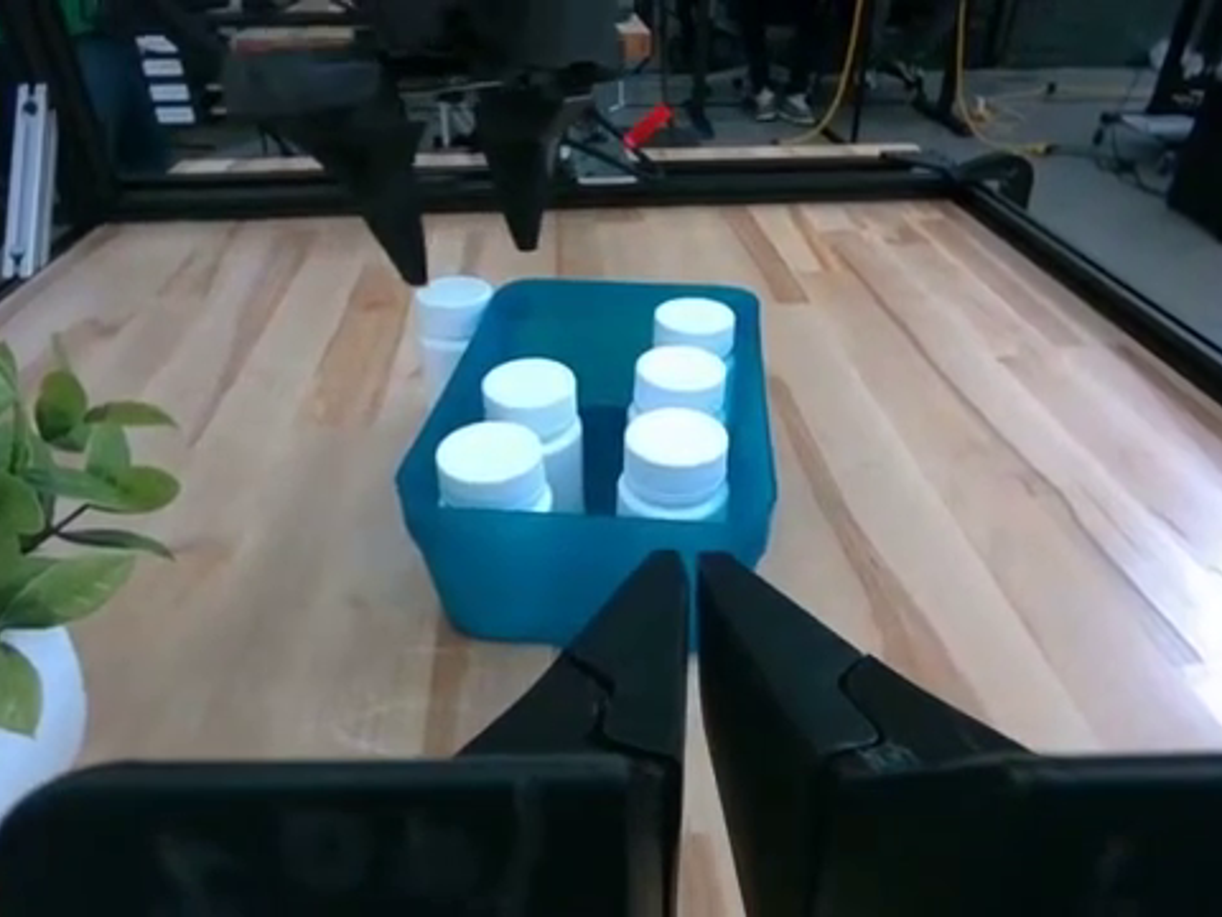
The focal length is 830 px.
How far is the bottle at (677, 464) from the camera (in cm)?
27.9
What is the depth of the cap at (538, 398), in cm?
30.7
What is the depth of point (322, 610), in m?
0.318
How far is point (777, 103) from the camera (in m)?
4.153
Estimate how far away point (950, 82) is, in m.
4.301
